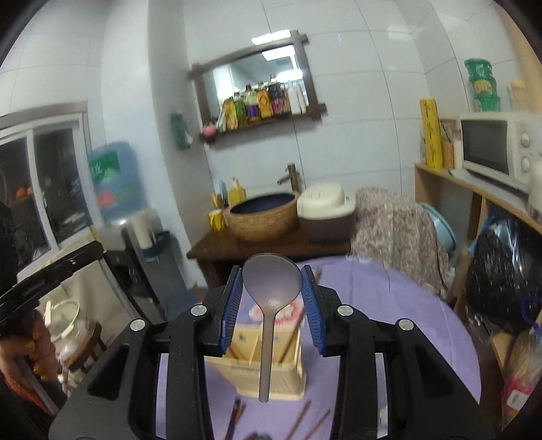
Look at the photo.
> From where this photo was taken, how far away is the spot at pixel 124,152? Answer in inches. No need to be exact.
about 33 in
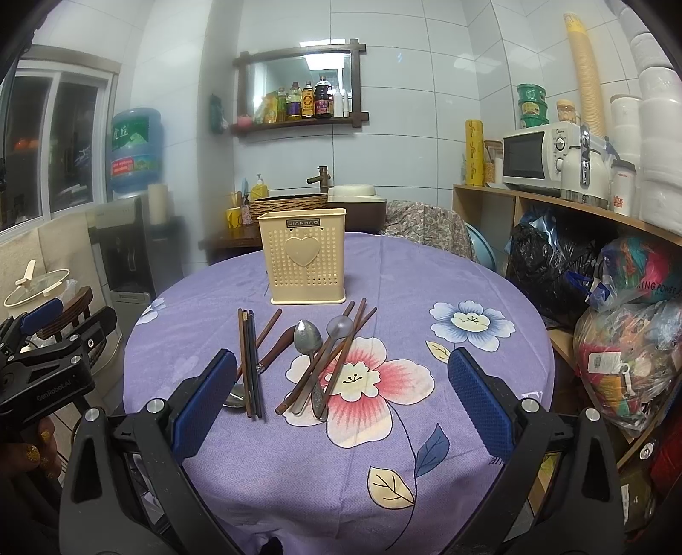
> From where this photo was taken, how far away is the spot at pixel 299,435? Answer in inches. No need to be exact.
about 8 in
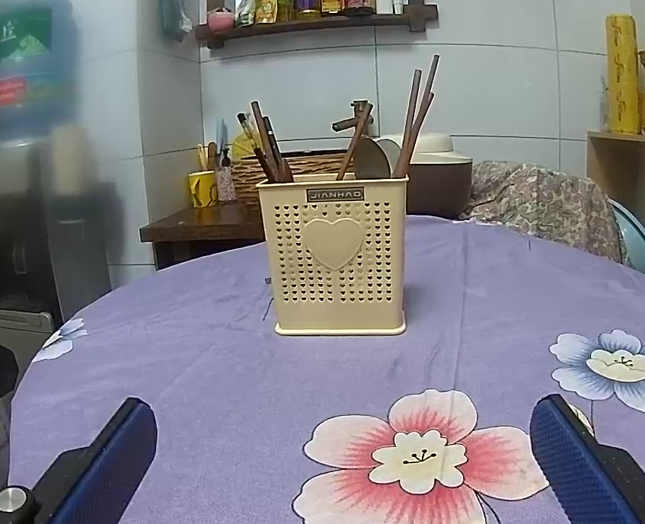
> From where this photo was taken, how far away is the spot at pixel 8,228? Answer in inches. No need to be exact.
about 38 in
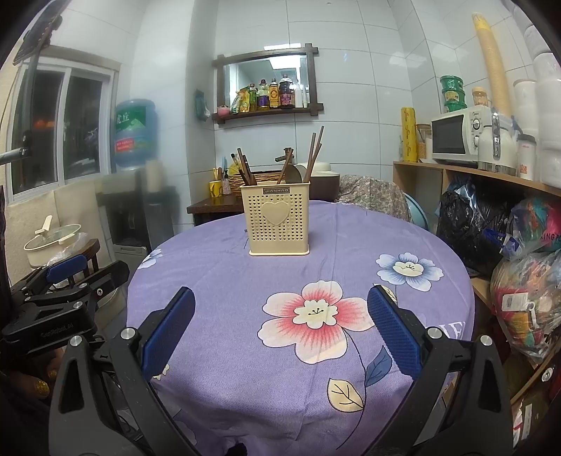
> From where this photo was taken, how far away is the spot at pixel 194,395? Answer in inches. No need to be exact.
about 6 in
